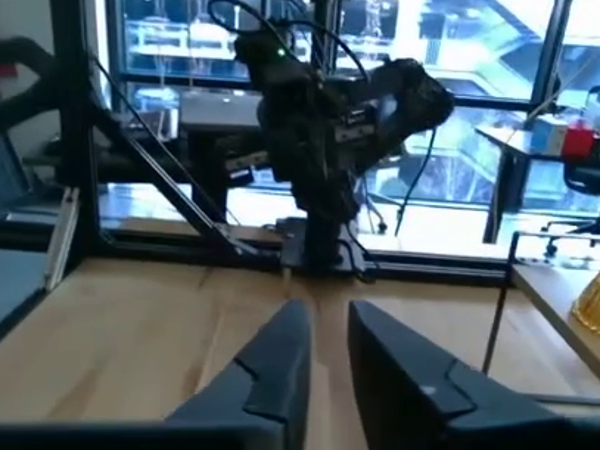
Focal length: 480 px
Q: Check if the point at (x=429, y=34) is closer to camera than the point at (x=553, y=310).
(1) No (2) Yes
A: 1
Q: Which is the far one, the point at (x=33, y=201) or the point at (x=557, y=295)?
(1) the point at (x=33, y=201) (2) the point at (x=557, y=295)
A: 1
Q: Is distance camera to the point at (x=105, y=112) smaller than 11 in?
(1) Yes (2) No
A: 2
Q: Could you check which is nearer to the camera, the point at (x=559, y=179) or the point at (x=395, y=281)?
(1) the point at (x=395, y=281) (2) the point at (x=559, y=179)
A: 1
